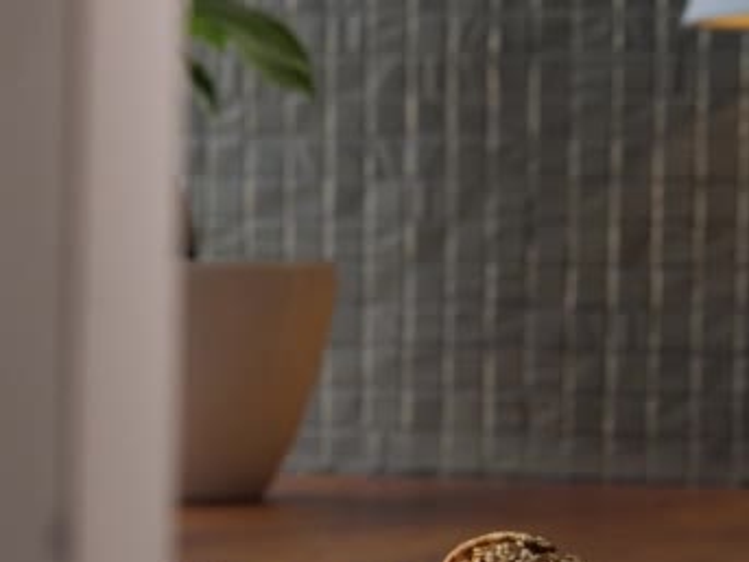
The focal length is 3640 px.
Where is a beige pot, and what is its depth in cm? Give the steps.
Position in the image: (247, 370)
Edges: (217, 499), (274, 263)
Size in the image = √((274 - 217)² + (499 - 263)²) = 243 px
Physical size ≈ 13.0 cm
Depth = focal length · physical size / size in the image = 3640 · 13.0 / 243 = 194.7 cm
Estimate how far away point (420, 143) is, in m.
2.187
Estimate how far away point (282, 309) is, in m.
1.951
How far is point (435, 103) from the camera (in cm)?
218.9
